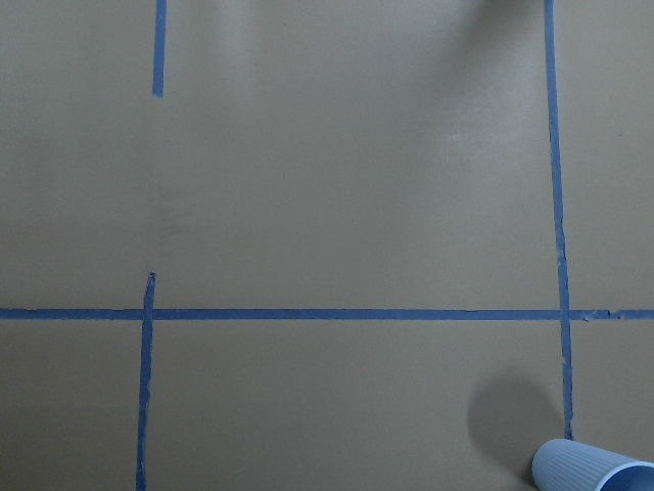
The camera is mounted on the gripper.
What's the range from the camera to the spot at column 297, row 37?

Its depth is about 47.3 cm.

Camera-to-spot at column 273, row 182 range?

45.6 cm.

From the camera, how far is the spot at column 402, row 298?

45.6 cm from the camera.

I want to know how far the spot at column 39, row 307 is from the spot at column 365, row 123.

Estimated: 34.7 cm.

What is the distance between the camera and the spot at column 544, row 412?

The camera is 45.7 cm from the spot at column 544, row 412.

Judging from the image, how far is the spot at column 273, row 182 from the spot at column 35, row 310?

24.3 cm

